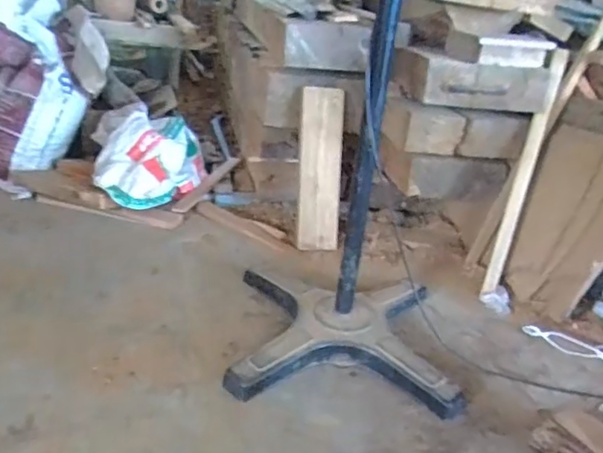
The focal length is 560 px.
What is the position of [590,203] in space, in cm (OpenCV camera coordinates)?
(72.1, -5.8, 139.1)

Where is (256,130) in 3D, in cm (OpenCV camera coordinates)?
(-15.2, -32.2, 187.8)

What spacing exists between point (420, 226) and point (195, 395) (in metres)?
1.027

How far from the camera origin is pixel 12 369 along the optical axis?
1.064 metres

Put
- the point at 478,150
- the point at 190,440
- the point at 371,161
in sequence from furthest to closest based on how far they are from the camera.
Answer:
the point at 478,150 → the point at 371,161 → the point at 190,440

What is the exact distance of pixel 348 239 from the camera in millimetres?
1191

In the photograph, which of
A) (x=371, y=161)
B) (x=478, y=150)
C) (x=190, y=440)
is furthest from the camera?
(x=478, y=150)

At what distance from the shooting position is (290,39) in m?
1.459

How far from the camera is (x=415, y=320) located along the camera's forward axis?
51.77 inches

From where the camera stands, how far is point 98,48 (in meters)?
1.715

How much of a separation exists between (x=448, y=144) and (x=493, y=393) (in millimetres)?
687

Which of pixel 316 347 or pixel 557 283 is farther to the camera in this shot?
pixel 557 283

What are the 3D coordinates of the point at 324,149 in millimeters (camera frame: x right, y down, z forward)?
(68, -222, 1605)

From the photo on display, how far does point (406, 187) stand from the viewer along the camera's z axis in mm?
1662

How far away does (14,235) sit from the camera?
150.1cm

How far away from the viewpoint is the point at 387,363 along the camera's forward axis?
1.160m

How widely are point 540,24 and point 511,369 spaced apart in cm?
91.7

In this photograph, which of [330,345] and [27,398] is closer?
[27,398]

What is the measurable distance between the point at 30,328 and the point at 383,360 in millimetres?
745

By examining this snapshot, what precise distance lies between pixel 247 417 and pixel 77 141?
4.160 ft

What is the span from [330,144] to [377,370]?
0.700 m

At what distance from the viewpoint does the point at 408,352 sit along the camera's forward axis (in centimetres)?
119.7
